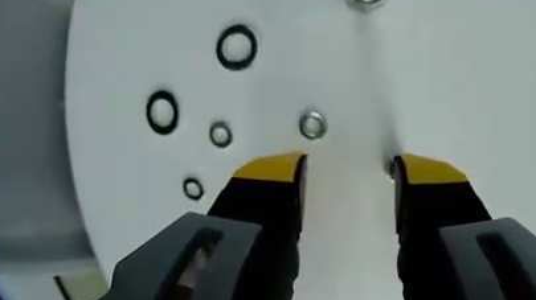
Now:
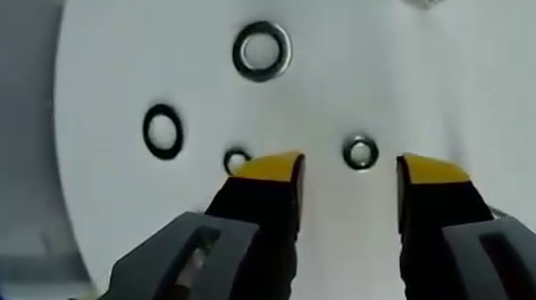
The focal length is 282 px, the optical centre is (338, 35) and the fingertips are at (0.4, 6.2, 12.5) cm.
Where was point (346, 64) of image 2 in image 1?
[301, 57]
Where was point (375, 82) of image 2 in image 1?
[324, 72]
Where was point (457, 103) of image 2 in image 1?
[393, 91]
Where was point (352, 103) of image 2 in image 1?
[308, 88]
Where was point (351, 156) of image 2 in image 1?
[305, 128]
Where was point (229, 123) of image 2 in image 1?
[214, 104]
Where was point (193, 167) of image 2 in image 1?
[187, 139]
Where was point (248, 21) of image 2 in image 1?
[227, 25]
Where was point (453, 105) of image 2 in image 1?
[390, 92]
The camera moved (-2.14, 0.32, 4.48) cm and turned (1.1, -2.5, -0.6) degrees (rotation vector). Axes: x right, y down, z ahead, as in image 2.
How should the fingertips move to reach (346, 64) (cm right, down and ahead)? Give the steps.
Same point in image 1: (301, 57)
Lens distortion: small
Corrected for the turn = (301, 57) rotated by (-1.1, 2.5, 0.6) degrees = (313, 62)
Parallax in x = 313 - 346 = -33 px
Pixels from centre = 313 - 338 = -25 px
Depth = (focal length * move right - pixels from centre * move ahead) / parallax = (282 * (-2.14) - (-25) * 4.48) / (-33) = (-603.48 - (-112)) / (-33) = -491.48 / (-33) = 14.9 cm
Right of the camera = (x - centre x) * depth / focal length = (346 - 338) * 14.9 / 282 = 0.4 cm
Down from the camera = (y - centre y) * depth / focal length = (64 - 35) * 14.9 / 282 = 1.5 cm
Offset = (right, down, depth) - fingertips = (0.4, 1.5, 14.9) - (0.4, 6.2, 12.5) = (0.0, -4.7, 2.4) cm
Between the fingers? no
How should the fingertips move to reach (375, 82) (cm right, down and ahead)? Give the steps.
Same point in image 1: (324, 72)
Lens distortion: small
Corrected for the turn = (324, 72) rotated by (-1.1, 2.5, 0.6) degrees = (336, 77)
Parallax in x = 336 - 375 = -39 px
Pixels from centre = 336 - 338 = -2 px
Depth = (focal length * move right - pixels from centre * move ahead) / parallax = (282 * (-2.14) - (-2) * 4.48) / (-39) = (-603.48 - (-8.96)) / (-39) = -594.52 / (-39) = 15.2 cm
Right of the camera = (x - centre x) * depth / focal length = (375 - 338) * 15.2 / 282 = 2.0 cm
Down from the camera = (y - centre y) * depth / focal length = (82 - 35) * 15.2 / 282 = 2.5 cm
Offset = (right, down, depth) - fingertips = (2.0, 2.5, 15.2) - (0.4, 6.2, 12.5) = (1.6, -3.7, 2.7) cm
Between the fingers? no
